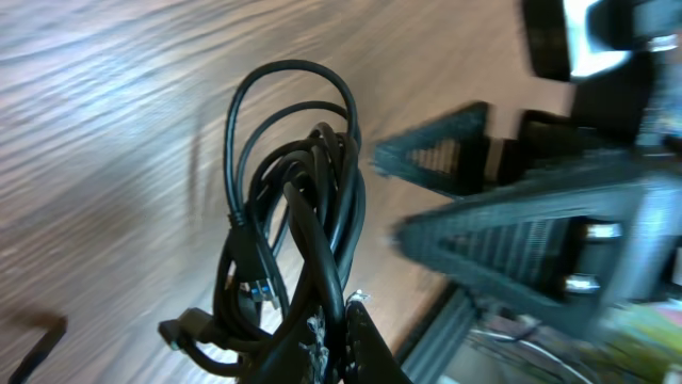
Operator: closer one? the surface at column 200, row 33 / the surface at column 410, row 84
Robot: The surface at column 200, row 33 is closer to the camera.
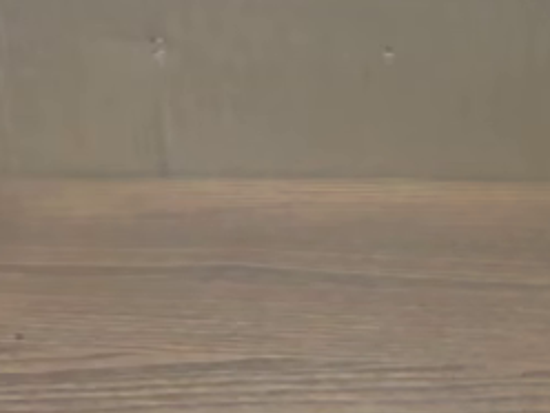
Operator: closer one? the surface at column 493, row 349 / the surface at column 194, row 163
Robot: The surface at column 493, row 349 is closer to the camera.
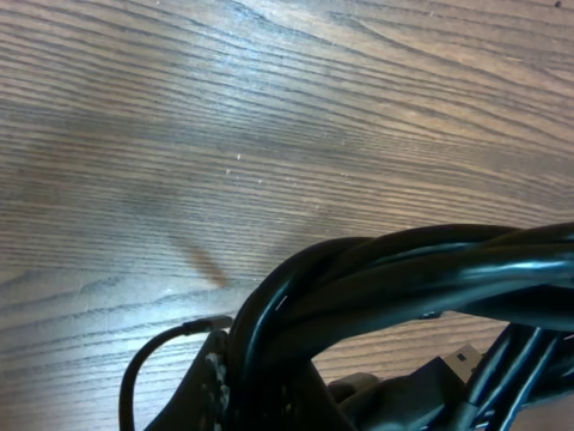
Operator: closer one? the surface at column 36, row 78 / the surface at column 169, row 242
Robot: The surface at column 36, row 78 is closer to the camera.
